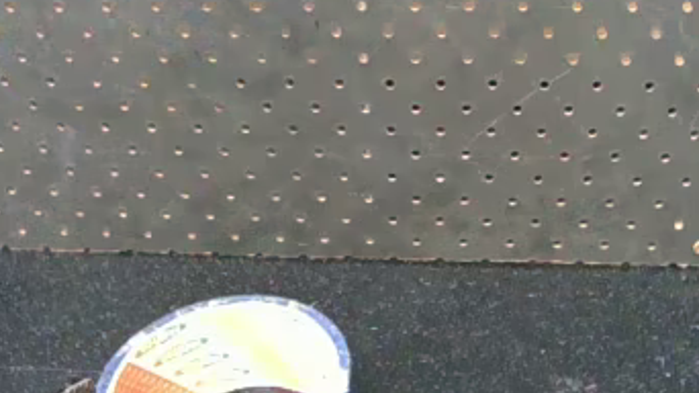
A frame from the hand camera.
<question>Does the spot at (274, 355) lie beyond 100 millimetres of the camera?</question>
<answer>yes</answer>
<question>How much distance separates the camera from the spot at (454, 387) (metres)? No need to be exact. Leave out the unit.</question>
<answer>0.30</answer>
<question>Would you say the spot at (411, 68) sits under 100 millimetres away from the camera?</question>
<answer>no</answer>
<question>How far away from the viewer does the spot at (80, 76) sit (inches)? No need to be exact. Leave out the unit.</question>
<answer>14</answer>
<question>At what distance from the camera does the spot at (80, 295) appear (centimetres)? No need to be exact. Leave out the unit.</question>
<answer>38</answer>
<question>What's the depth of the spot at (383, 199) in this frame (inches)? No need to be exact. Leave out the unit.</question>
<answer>15</answer>
